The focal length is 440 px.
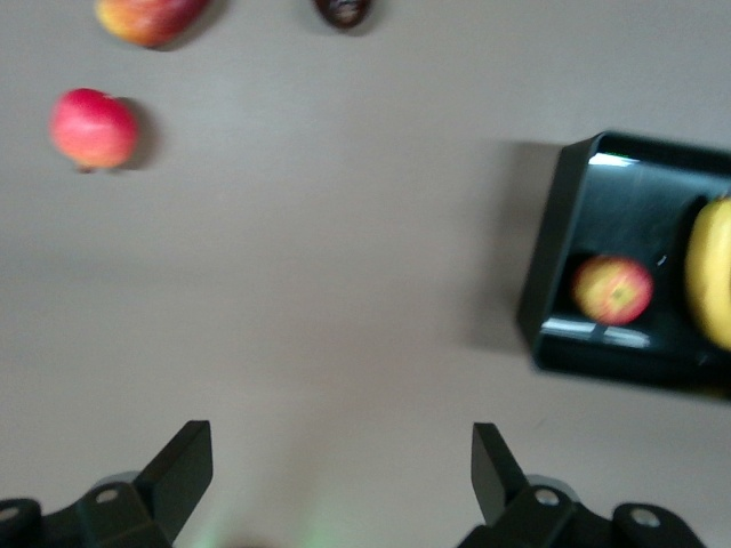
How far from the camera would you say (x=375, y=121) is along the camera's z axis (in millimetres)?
492

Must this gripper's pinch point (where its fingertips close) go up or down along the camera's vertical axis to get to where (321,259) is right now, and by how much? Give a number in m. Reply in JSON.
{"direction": "up", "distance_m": 0.085}

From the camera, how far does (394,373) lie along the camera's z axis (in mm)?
574

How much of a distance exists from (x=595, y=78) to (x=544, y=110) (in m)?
0.061

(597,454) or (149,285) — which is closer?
(149,285)

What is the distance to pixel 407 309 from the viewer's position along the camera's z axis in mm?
550

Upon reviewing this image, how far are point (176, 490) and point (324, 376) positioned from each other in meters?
0.461

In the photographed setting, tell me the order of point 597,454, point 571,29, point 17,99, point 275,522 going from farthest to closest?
1. point 275,522
2. point 597,454
3. point 17,99
4. point 571,29

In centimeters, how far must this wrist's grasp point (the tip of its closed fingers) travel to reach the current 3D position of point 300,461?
49.9

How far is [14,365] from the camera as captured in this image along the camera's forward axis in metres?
0.597

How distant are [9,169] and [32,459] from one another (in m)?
0.413

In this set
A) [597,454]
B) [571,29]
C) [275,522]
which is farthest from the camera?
[275,522]

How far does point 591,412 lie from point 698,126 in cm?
36.3

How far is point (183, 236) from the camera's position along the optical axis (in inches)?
21.17

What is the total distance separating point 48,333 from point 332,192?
42.6cm

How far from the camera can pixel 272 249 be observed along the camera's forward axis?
1.758ft

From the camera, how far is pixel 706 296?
486mm

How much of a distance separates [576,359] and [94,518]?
0.511 meters

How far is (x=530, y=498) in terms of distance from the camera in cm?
10.5

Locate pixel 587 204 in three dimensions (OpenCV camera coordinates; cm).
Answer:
(25.0, -8.5, 50.5)

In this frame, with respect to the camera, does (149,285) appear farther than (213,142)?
Yes

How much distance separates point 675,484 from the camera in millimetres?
599

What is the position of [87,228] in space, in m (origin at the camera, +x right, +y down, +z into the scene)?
(-0.347, -0.062, 0.541)

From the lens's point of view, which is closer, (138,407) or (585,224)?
(585,224)

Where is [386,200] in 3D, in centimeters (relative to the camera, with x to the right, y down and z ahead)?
(2.0, -9.1, 51.4)

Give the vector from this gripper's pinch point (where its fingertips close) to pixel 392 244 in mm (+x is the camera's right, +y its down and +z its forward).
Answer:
(38, -103, 364)

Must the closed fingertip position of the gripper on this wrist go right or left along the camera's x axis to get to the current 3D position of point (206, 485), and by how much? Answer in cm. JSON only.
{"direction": "left", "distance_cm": 4.3}
